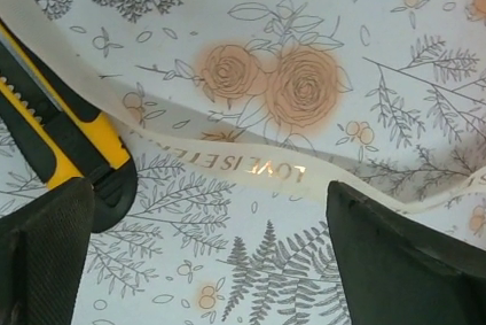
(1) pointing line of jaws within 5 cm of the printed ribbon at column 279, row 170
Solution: nope
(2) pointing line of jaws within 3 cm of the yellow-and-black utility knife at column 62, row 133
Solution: nope
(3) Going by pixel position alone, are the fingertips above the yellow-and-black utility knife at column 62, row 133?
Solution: nope
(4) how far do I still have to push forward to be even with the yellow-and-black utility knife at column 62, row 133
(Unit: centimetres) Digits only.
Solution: 4
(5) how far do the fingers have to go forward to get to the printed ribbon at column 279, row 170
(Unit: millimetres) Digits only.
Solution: 57
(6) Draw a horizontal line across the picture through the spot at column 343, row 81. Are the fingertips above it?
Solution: nope
